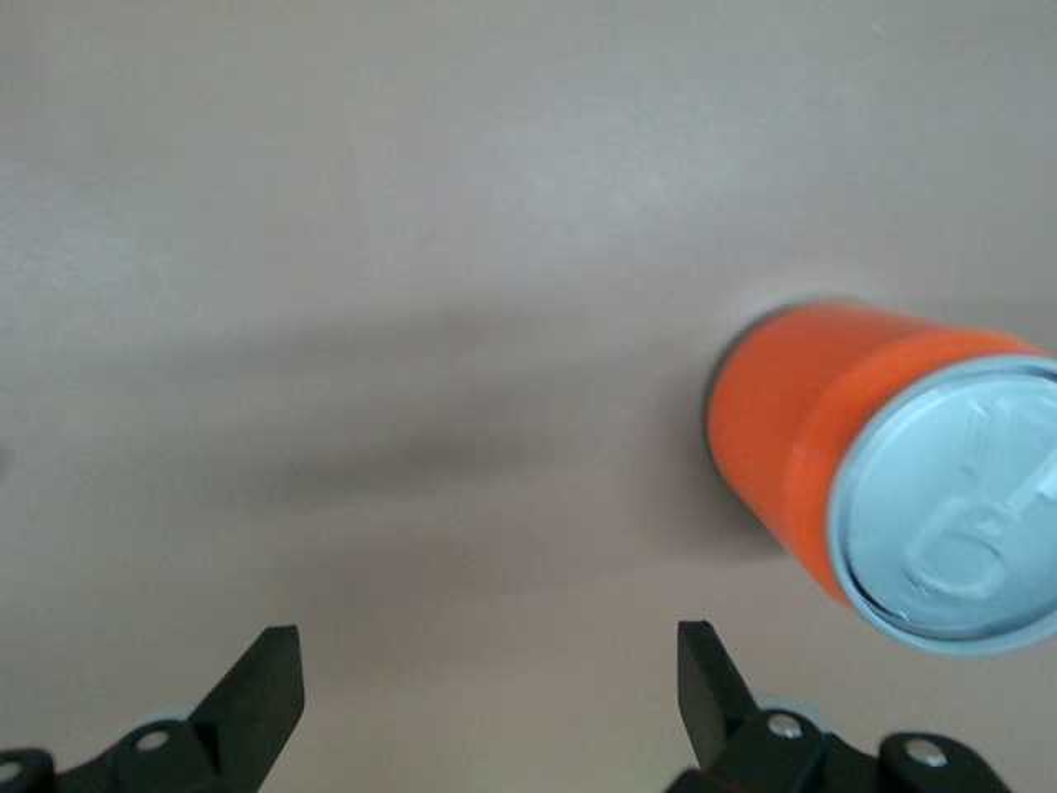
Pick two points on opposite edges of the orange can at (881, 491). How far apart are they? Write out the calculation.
True size ≈ 21.1 cm
Edges: (881, 311), (881, 628)
Size in the image = 628 - 311 = 317 px
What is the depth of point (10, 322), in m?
0.503
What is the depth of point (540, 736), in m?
0.605
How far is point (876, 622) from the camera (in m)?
0.368
